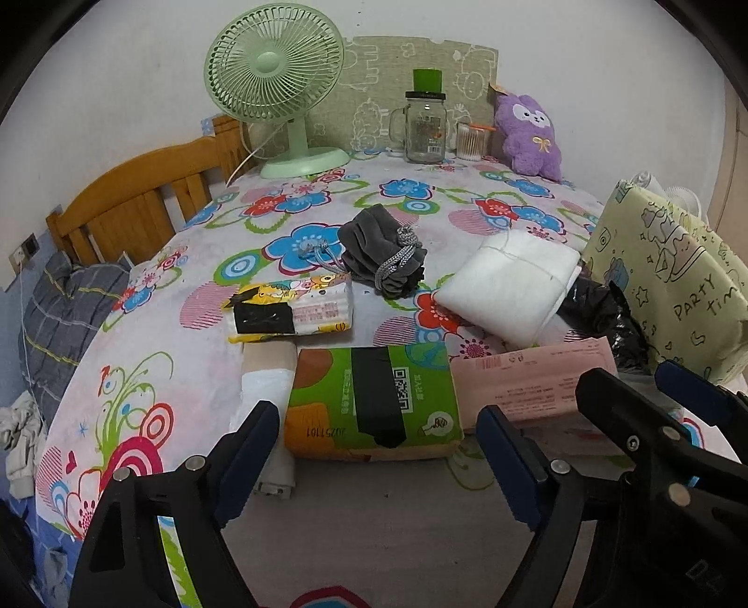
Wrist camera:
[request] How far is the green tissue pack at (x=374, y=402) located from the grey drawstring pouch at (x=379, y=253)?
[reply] The green tissue pack at (x=374, y=402) and the grey drawstring pouch sit about 97 mm from each other.
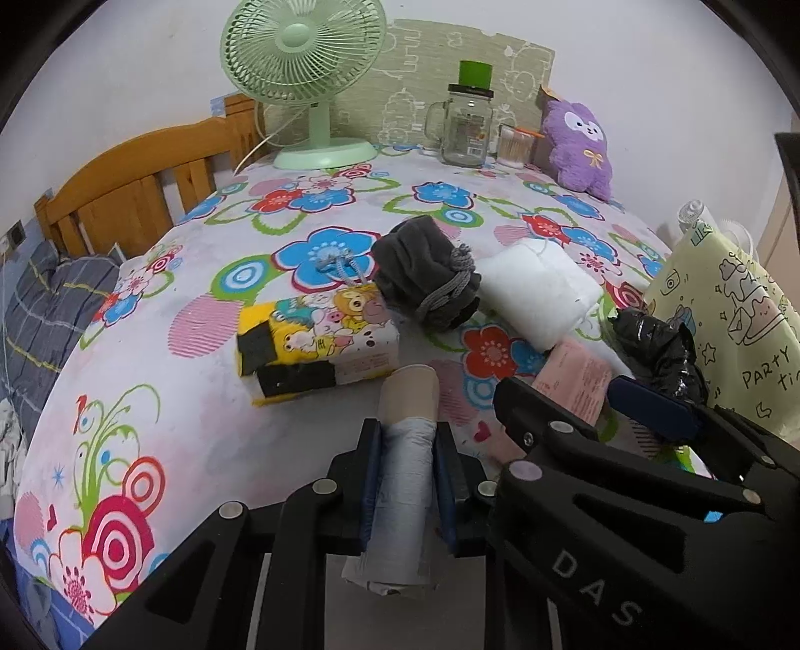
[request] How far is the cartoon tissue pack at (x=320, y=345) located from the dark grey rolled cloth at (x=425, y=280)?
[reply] The cartoon tissue pack and the dark grey rolled cloth sit about 59 mm from each other.
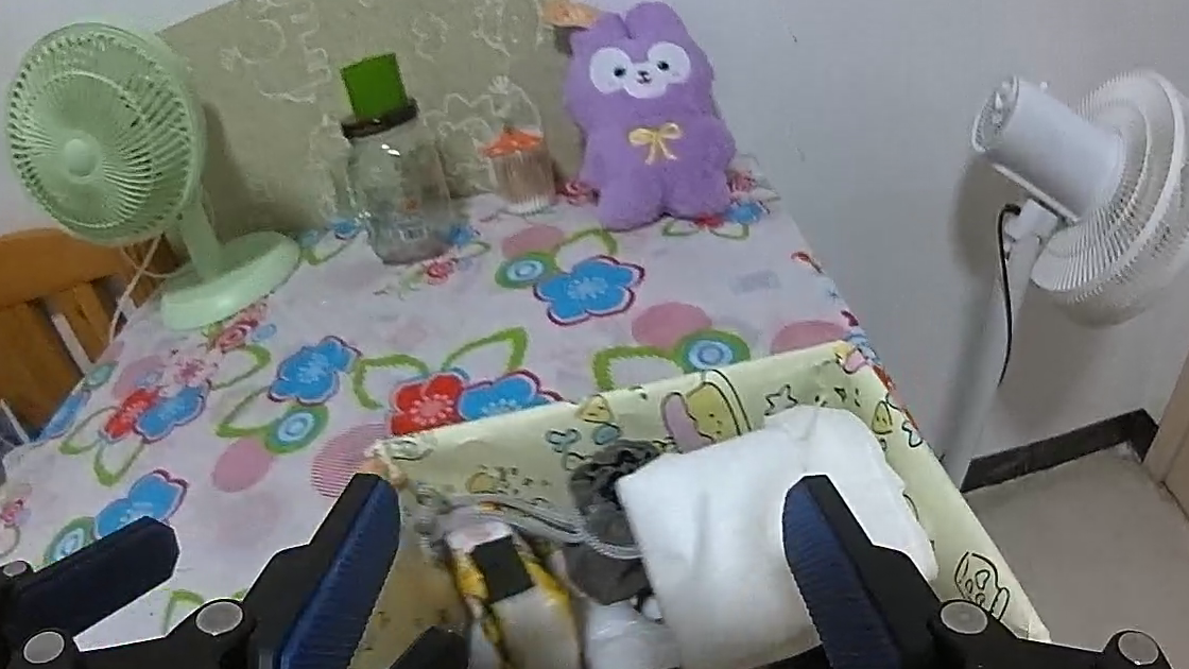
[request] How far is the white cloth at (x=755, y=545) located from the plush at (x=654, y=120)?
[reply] The white cloth and the plush sit about 443 mm from each other.
